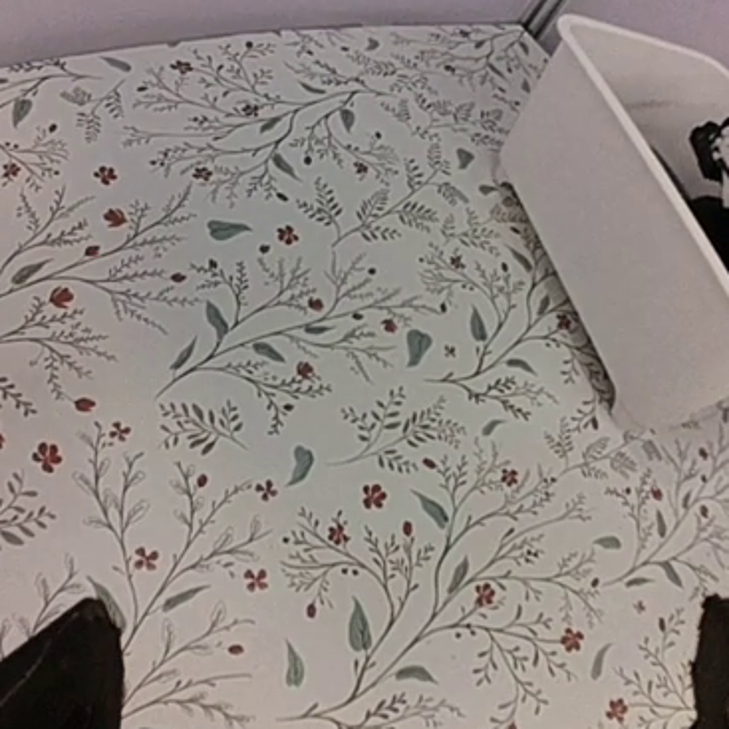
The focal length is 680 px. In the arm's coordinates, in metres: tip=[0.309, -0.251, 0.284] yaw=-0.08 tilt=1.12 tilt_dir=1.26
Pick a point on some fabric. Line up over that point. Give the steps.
Fabric: pixel (197, 334)
Going straight down, the gripper lands at: (178, 687)
Error right in the picture ~ -0.016 m (measured parallel to the ground, though from here the point appears right of the landing spot)
Error up in the picture ~ 0.213 m
Picture right, in the arm's axes = (cos(yaw), sin(yaw)) = (cos(-0.08), sin(-0.08)) = (0.997, -0.080)
Picture up, in the arm's axes = (-sin(yaw), cos(yaw)) = (0.080, 0.997)
Move = error right * picture right + error up * picture up = -0.016 * (0.997, -0.080) + 0.213 * (0.080, 0.997) = (0.001, 0.214) m
New position = tip + move = (0.309, -0.251) + (0.001, 0.214) = (0.310, -0.037) m
Distance to move = sqrt(0.001**2 + 0.214**2) = 0.214 m
Already lined up (within 0.02 m)? 0.214 >= 0.02, so no
